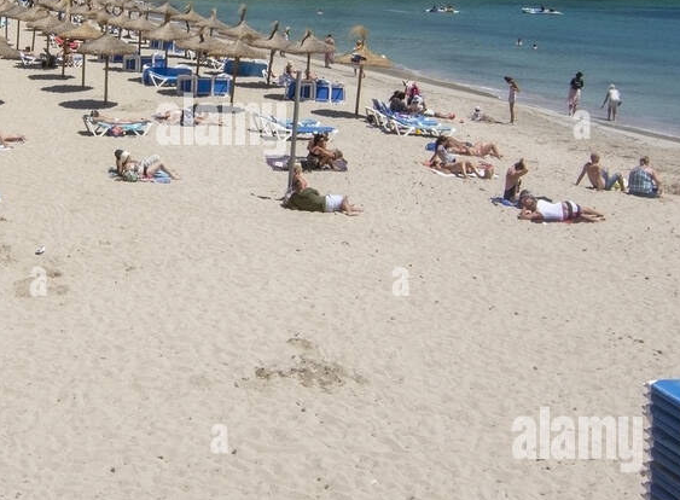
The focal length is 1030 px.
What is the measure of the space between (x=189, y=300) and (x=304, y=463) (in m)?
3.48

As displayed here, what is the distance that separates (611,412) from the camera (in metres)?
8.76

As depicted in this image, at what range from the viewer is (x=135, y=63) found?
28.9 metres

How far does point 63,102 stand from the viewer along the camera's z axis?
73.8ft

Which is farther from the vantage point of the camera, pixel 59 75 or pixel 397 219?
pixel 59 75

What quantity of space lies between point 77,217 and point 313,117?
35.0 ft

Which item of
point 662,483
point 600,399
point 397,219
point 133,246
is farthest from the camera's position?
point 397,219

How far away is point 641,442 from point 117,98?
57.8ft

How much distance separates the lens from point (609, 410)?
8.81 m

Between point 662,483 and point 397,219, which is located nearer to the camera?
point 662,483

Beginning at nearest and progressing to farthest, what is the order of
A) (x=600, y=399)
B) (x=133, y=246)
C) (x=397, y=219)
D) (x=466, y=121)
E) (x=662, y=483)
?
(x=662, y=483)
(x=600, y=399)
(x=133, y=246)
(x=397, y=219)
(x=466, y=121)

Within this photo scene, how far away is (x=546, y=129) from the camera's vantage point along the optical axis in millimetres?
25685

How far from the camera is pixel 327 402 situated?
27.6 feet

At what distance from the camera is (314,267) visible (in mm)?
11966

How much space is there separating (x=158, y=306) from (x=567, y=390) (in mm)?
3912

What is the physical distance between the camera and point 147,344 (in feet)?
30.2

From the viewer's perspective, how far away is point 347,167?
17.8 metres

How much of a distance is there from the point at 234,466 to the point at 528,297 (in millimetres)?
5244

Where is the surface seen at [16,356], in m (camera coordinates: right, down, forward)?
(-2.77, 0.92, 8.67)

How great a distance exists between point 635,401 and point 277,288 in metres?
3.83

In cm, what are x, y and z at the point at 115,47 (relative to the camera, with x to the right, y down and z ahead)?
(-501, -452, 2248)

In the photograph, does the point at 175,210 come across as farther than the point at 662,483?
Yes

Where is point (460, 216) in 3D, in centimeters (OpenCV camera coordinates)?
(171, -49, 1513)
